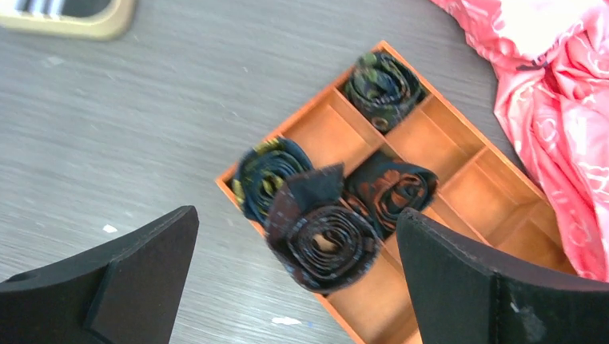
**How much distance separates the camera from the spot at pixel (454, 88)? A rough figure will do. Tell me briefly.**
Estimated at 45 cm.

**Need the closer of the spot at pixel (298, 190) and the spot at pixel (114, 44) to the camera. Tell me briefly.**
It looks like the spot at pixel (298, 190) is nearer.

**Tell me the distance from the camera to the spot at pixel (494, 283). A rough figure will do. Tell me briefly.**
The spot at pixel (494, 283) sits about 8 cm away.

